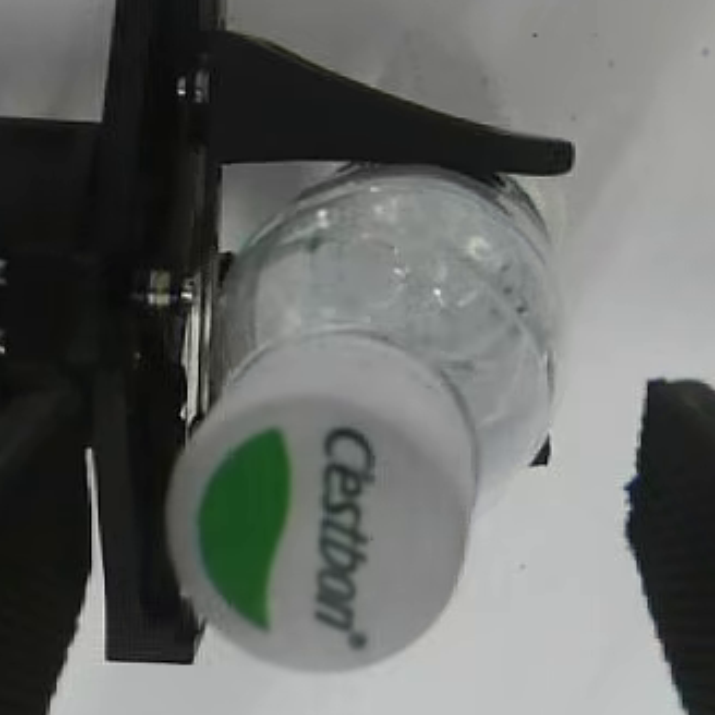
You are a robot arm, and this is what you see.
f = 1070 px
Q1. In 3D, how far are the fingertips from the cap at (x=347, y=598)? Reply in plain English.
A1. From the end effector fingertips to the cap at (x=347, y=598) it is 1.8 cm.

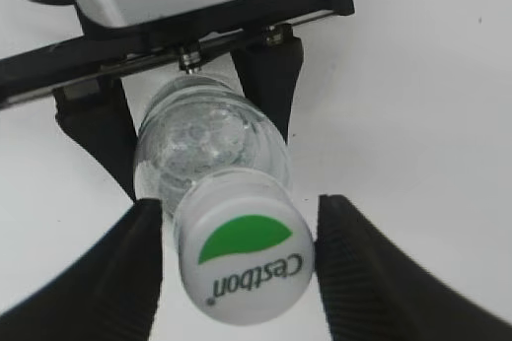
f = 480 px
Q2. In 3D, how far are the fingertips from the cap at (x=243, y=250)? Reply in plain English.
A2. From the end effector fingertips to the cap at (x=243, y=250) it is 1.7 cm.

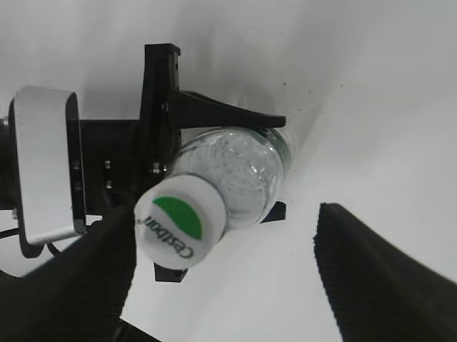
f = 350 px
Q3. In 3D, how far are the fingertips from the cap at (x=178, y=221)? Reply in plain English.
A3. From the end effector fingertips to the cap at (x=178, y=221) it is 1.7 cm.

